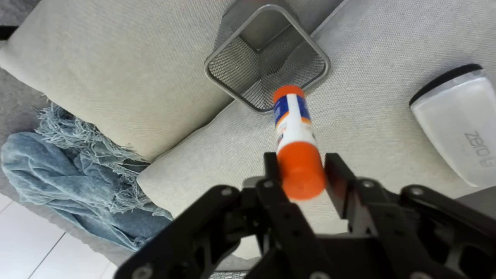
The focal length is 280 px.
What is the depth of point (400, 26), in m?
0.245
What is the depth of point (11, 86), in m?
0.703
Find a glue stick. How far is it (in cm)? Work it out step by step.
Location: (295, 128)
Edge pixels: (277, 146), (315, 138)
Size in the image = √((315 − 277)² + (146 − 138)²) = 39 px
True size ≈ 2.5 cm
Distance = focal length × true size ÷ size in the image = 280 × 2.5 ÷ 39 = 17.9 cm
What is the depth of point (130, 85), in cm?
45.3
